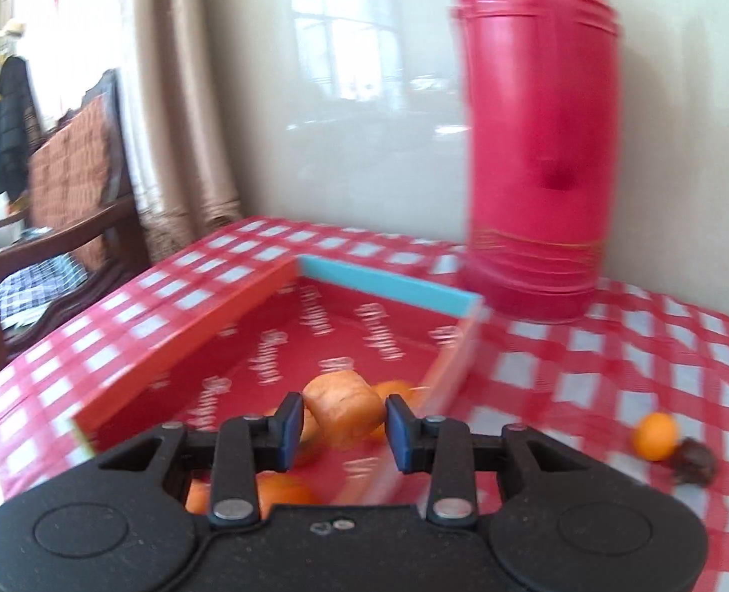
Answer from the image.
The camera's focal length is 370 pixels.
the surface at (x=568, y=95) depth (from camera):
0.21 meters
the red flask at (x=538, y=165) camera range:
0.25 meters
the surface at (x=367, y=110) distance from viewpoint:
0.47 meters
estimated depth of the surface at (x=369, y=375):
0.27 meters
line length the surface at (x=564, y=80) to the red flask at (x=538, y=165):
0.07 meters
the surface at (x=504, y=288) → the surface at (x=367, y=110) length:
0.31 meters
the surface at (x=420, y=499) vs the surface at (x=439, y=406) closest:
the surface at (x=420, y=499)
